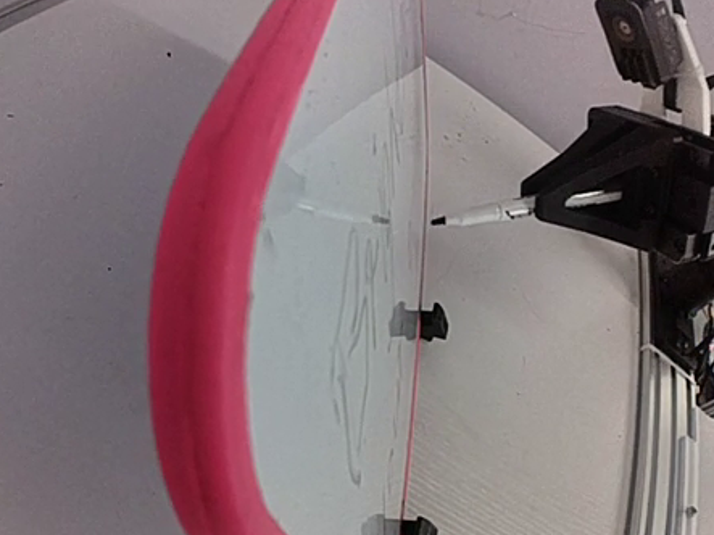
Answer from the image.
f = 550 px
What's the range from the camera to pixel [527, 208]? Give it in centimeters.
26.8cm
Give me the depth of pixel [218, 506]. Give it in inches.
1.9in
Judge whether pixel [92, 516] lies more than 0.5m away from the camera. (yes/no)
No
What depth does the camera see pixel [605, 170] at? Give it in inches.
10.1in
